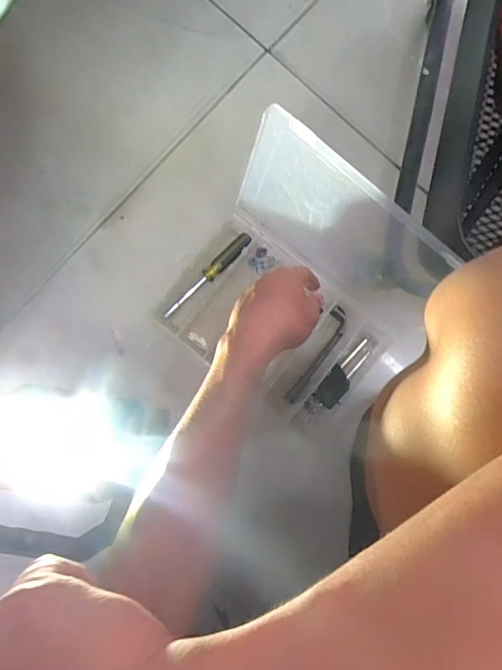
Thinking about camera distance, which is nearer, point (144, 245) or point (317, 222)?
point (317, 222)

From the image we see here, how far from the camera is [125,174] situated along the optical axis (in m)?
0.572

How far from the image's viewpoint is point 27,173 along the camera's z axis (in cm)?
54.6

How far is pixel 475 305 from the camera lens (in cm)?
19.4

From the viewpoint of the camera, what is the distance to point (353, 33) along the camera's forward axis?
1.982 feet

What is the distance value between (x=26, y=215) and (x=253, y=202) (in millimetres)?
299

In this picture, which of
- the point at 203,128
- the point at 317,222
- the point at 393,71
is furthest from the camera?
the point at 393,71

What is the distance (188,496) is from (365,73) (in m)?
0.613

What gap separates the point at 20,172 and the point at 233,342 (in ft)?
1.305

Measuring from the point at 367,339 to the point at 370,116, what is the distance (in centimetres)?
31.9

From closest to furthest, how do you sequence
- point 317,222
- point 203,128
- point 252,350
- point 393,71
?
1. point 252,350
2. point 317,222
3. point 203,128
4. point 393,71

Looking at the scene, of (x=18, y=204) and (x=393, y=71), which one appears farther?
(x=393, y=71)

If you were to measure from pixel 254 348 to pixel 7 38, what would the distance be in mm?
511

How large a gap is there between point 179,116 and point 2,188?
9.98 inches

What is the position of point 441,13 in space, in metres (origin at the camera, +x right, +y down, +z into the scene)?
(0.223, -0.376, 0.486)

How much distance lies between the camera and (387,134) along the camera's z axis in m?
0.587

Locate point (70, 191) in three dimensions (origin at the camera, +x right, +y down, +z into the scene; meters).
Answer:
(-0.243, -0.192, 0.558)

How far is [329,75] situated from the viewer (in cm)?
59.6

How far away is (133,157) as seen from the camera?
577 millimetres

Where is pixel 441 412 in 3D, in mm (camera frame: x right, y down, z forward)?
(94, 38, 206)

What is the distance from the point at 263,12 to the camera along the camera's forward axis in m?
0.600

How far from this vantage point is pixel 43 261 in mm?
547
